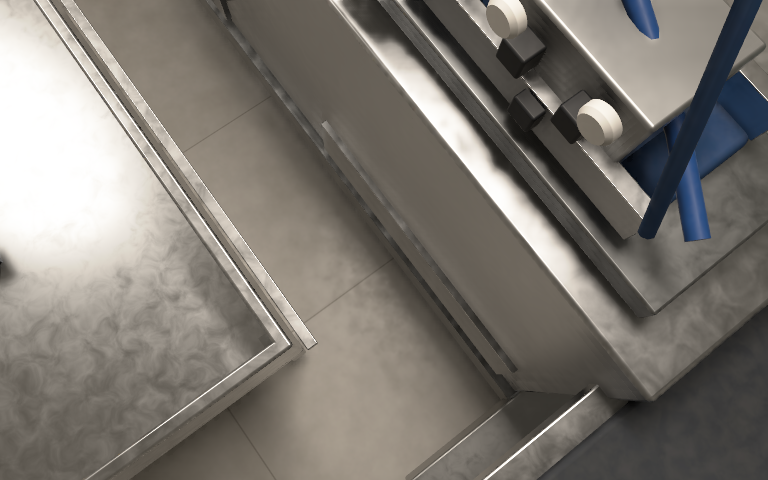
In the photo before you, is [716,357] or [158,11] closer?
[716,357]

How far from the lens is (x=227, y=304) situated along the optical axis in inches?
68.03

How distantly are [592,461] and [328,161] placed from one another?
1.529 m

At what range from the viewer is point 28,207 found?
1.769 metres

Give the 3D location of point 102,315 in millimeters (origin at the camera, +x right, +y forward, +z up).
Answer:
(-802, 1707, -215)

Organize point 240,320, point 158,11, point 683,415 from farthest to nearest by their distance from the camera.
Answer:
point 158,11
point 240,320
point 683,415

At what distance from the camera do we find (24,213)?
1.764 m

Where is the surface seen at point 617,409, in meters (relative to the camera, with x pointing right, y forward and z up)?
(0.542, 1.391, -0.393)

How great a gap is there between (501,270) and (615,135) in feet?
2.174

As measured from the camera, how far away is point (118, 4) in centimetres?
270.2

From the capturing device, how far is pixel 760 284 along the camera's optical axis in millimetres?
1264

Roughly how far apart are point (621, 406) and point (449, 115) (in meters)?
0.780

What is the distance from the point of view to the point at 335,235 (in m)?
2.503

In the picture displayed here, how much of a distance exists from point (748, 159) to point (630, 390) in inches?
20.85

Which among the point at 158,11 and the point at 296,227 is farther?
the point at 158,11

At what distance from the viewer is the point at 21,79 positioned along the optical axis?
1858 mm

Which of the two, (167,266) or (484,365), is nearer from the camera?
(167,266)

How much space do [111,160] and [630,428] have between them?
1.597 m

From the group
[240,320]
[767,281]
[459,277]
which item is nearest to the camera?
[767,281]

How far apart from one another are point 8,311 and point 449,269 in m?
1.309

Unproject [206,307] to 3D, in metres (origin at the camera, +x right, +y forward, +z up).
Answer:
(-0.511, 1.724, -0.194)

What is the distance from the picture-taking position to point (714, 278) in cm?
126.3

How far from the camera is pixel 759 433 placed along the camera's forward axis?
1352mm
